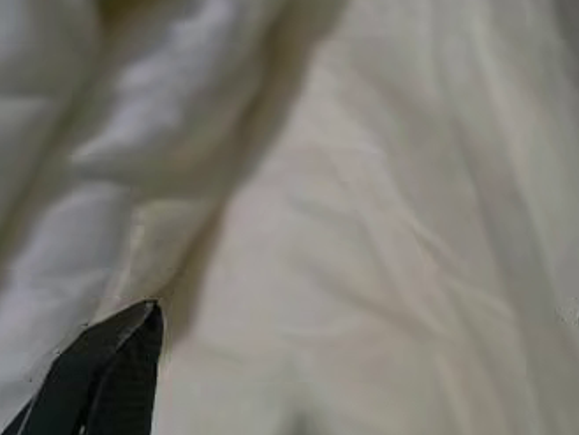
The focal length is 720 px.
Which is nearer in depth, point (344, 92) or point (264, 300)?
point (264, 300)
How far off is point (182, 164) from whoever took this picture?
7.9 in
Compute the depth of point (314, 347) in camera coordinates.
7.0 in
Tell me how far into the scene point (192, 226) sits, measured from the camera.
8.0 in
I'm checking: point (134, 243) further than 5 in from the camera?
yep
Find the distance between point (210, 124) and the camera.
8.2 in
